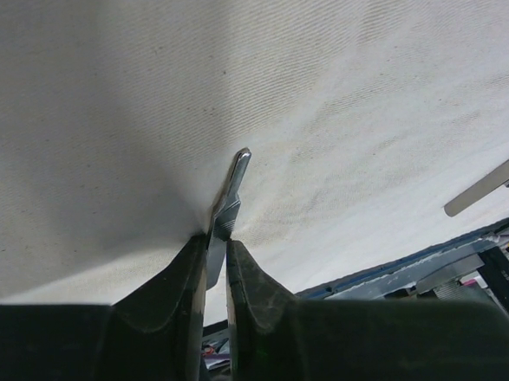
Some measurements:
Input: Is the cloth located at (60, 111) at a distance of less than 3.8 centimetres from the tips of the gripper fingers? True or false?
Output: false
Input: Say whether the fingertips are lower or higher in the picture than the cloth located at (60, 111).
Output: lower
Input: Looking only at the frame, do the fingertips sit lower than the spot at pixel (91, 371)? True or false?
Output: false
